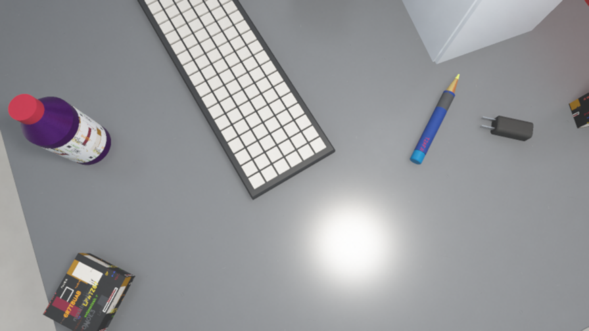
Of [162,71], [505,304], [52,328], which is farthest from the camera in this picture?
[52,328]

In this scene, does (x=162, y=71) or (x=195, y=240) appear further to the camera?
(x=162, y=71)

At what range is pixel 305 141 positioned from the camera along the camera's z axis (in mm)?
532

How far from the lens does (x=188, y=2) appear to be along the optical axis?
587mm

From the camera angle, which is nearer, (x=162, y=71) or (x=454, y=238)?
(x=454, y=238)

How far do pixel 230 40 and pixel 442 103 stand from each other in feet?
1.028

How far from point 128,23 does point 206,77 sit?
161mm

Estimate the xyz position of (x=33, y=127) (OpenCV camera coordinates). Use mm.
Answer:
(-286, -42, 432)

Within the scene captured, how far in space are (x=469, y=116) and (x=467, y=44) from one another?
10.0 cm

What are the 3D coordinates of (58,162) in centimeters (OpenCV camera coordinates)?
(-32.7, -0.4, 54.6)

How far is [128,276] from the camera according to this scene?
19.21 inches

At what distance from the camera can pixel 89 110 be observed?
56.3 cm

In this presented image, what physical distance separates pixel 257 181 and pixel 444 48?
314 millimetres

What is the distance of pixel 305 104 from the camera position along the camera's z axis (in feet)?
1.800

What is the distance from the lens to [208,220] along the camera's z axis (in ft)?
1.724

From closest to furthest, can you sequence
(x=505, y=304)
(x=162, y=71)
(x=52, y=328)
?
(x=505, y=304)
(x=162, y=71)
(x=52, y=328)

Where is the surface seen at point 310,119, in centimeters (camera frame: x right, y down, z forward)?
(2.2, -6.3, 54.3)

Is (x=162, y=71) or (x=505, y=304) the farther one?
(x=162, y=71)

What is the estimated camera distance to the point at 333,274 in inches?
20.01

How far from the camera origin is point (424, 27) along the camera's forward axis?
566 millimetres

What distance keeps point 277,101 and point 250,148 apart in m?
0.076

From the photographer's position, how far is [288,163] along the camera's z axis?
0.528 meters

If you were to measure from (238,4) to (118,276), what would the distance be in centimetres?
41.1
